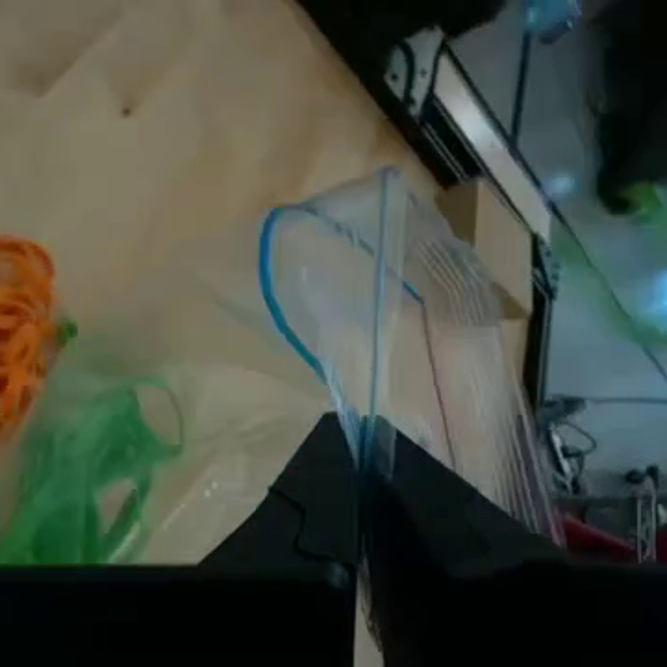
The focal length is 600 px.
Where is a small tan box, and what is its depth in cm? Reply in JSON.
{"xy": [484, 223], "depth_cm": 56.7}
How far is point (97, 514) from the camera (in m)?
0.295
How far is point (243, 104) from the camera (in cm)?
44.2
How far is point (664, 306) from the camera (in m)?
3.878
